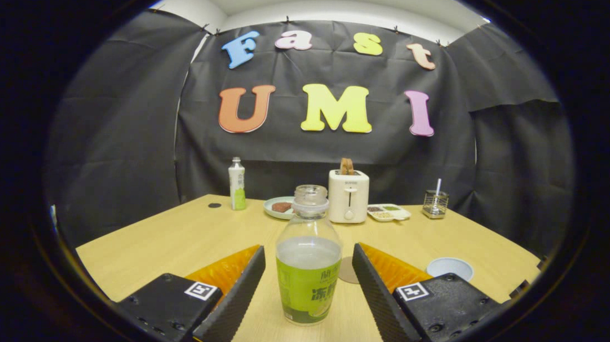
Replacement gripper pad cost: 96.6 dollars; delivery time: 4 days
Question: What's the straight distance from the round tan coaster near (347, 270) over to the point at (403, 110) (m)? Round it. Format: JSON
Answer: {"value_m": 0.90}

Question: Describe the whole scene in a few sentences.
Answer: A fisheye view shows a light wooden table surrounded by black fabric, with large colourful letters hung on the back wall. Several household items sit on the table, including bottles, a toaster, a plate and a glass. Two gripper fingers reach in from the bottom of the view.

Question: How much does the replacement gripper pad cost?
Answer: The replacement gripper pad costs 96.6 dollars.

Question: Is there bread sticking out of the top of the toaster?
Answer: Yes, browned bread is sticking out of the top of the toaster.

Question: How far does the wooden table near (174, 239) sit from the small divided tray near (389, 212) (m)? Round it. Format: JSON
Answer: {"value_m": 0.69}

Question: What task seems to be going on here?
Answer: The gripper seems to be about to grasp the bottle between its fingers, or has just let go of it.

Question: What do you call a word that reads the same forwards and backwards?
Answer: A word that reads the same forwards and backwards is called a palindrome.

